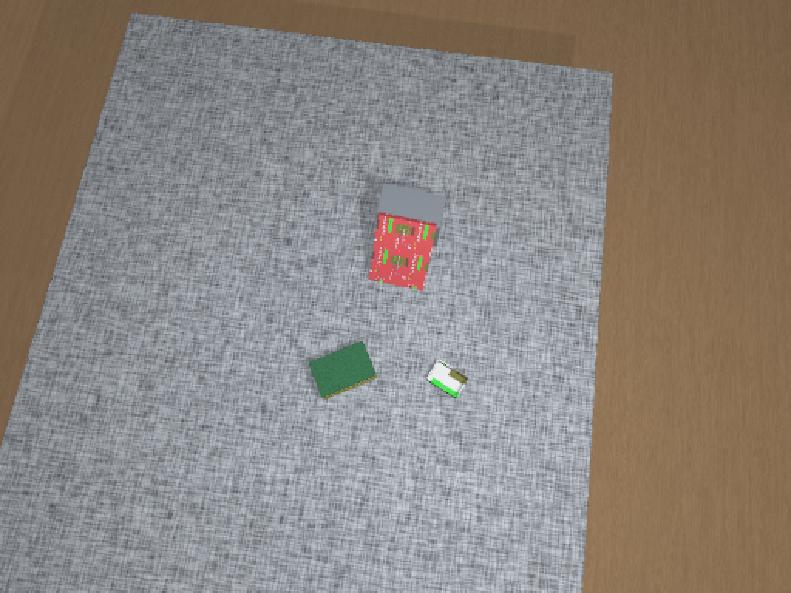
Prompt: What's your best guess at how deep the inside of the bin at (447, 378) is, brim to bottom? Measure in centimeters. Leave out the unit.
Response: 2

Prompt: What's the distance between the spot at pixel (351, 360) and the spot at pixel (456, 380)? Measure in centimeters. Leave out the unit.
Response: 21

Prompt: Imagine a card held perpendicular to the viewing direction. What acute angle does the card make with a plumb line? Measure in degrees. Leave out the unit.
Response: 75

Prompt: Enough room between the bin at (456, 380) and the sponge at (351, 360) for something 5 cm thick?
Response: Yes.

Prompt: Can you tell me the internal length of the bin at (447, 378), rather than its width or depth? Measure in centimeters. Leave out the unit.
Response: 6

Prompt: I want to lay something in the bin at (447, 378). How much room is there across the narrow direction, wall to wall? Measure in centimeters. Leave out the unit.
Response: 4

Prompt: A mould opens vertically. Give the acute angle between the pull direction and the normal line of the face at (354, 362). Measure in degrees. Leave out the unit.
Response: 0

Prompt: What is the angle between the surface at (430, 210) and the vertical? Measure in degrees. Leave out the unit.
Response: 90

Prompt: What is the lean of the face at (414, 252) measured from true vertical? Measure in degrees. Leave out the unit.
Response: 43

